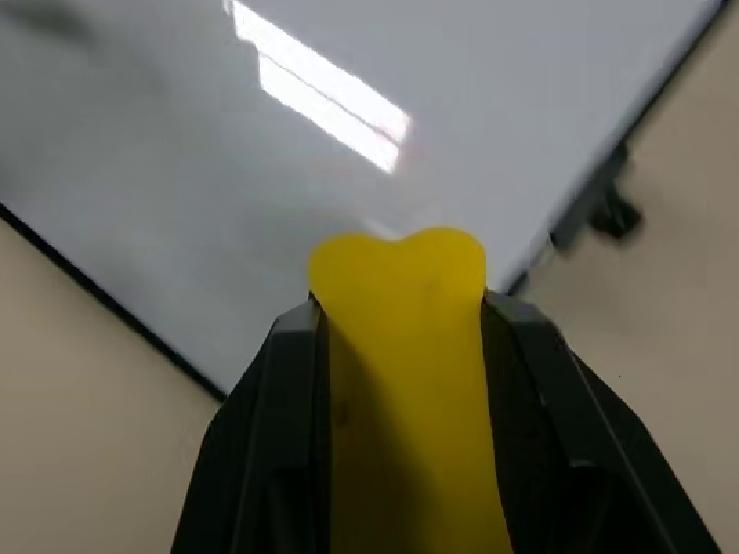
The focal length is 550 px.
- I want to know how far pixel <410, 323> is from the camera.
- About 9.5 cm.
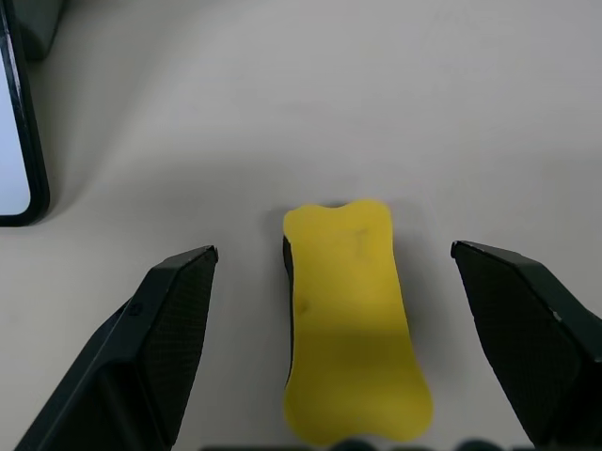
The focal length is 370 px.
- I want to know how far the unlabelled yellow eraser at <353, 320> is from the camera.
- About 11.0 cm.
